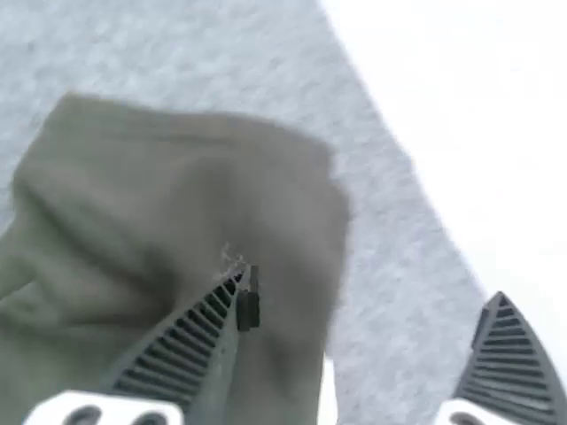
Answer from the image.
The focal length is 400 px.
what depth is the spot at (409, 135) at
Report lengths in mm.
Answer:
402 mm
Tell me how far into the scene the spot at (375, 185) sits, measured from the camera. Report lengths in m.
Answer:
0.373 m
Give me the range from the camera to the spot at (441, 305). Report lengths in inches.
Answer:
13.9 in
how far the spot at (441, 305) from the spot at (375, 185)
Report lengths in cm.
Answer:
12.2 cm
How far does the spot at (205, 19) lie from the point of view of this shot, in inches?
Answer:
14.2 in
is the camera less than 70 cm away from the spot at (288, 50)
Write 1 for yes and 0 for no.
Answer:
1
